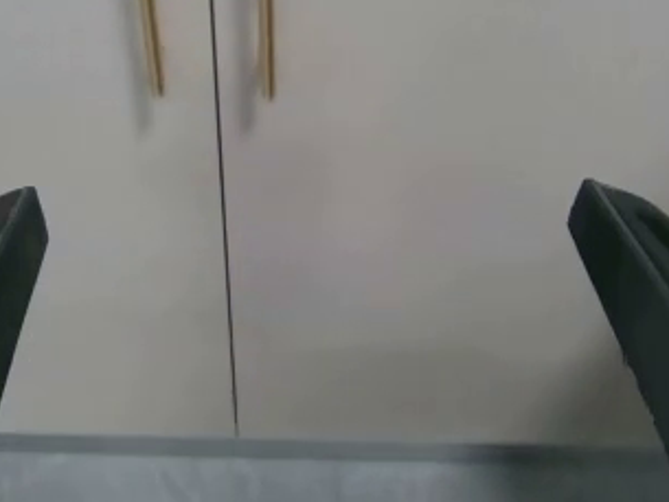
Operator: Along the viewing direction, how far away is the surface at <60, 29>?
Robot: That's 48.9 cm.
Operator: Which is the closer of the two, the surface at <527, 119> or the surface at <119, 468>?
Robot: The surface at <527, 119>, by the look of it.
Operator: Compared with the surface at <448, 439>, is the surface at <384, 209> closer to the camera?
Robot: Yes.
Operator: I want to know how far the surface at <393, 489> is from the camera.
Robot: Estimated at 90.8 cm.
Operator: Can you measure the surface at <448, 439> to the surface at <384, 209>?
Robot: They're about 34.4 cm apart.
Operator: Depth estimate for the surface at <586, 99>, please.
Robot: 55.4 cm.
